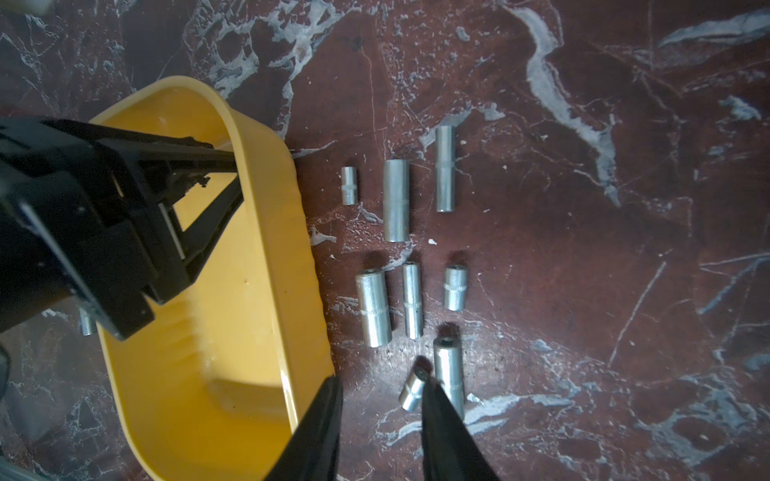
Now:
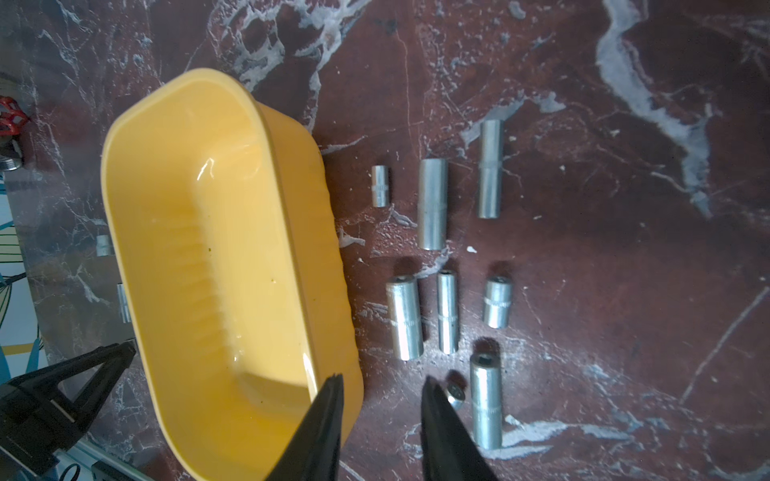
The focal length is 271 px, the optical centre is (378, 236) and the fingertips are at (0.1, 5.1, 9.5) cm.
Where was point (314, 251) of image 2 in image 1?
[287, 252]
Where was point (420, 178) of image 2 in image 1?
[385, 178]
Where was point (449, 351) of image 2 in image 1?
[415, 336]
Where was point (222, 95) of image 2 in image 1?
[197, 102]
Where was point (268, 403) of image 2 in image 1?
[241, 408]
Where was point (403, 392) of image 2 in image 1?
[374, 381]
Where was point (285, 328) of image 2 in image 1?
[258, 328]
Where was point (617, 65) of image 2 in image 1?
[543, 82]
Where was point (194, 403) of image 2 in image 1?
[163, 411]
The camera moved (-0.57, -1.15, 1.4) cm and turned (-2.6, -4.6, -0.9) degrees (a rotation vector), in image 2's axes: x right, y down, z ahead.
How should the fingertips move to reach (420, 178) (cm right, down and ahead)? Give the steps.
In image 1: (385, 178)
Lens distortion: small
Without the rotation = (385, 178) rotated by (2.6, 4.6, 0.9) degrees = (408, 165)
Parallax in y = 165 - 178 = -13 px
Pixels from centre = 165 - 236 = -71 px
Depth = (focal length * move down - pixels from centre * move ahead) / parallax = (271 * (-1.15) - (-71) * 1.4) / (-13) = (-311.65 - (-99.4)) / (-13) = -212.25 / (-13) = 16.3 cm
Right of the camera: about 2.6 cm
Down from the camera: about -3.3 cm
From the fingertips = (right, down, depth) - fingertips = (2.6, -3.3, 16.3) - (0.1, 5.1, 9.5) = (2.5, -8.4, 6.8) cm
If I closed now, would that point be between the fingertips? no
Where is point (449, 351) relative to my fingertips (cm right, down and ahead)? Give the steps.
In image 1: (415, 336)
Lens distortion: small
Without the rotation = (415, 336) rotated by (2.6, 4.6, 0.9) degrees = (435, 324)
Parallax in y = 324 - 351 = -27 px
Pixels from centre = 324 - 236 = 88 px
Depth = (focal length * move down - pixels from centre * move ahead) / parallax = (271 * (-1.15) - 88 * 1.4) / (-27) = (-311.65 - 123.2) / (-27) = -434.85 / (-27) = 16.1 cm
Right of the camera: about 4.2 cm
Down from the camera: about 6.4 cm
From the fingertips = (right, down, depth) - fingertips = (4.2, 6.4, 16.1) - (0.1, 5.1, 9.5) = (4.1, 1.3, 6.6) cm
If I closed now, would that point be between the fingertips? no
